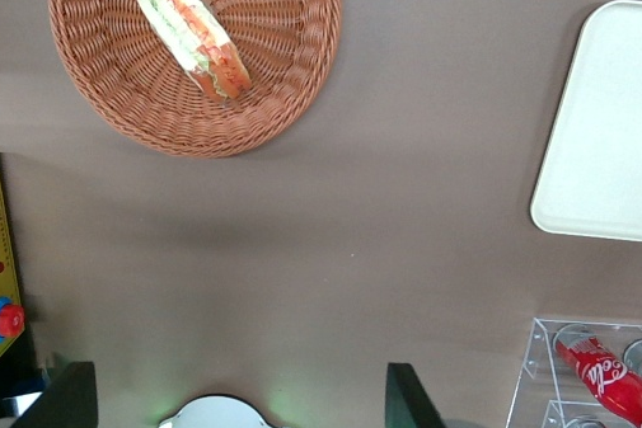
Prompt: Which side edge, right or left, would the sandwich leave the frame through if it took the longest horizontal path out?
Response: Right.

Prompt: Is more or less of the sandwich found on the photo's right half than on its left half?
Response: Less.

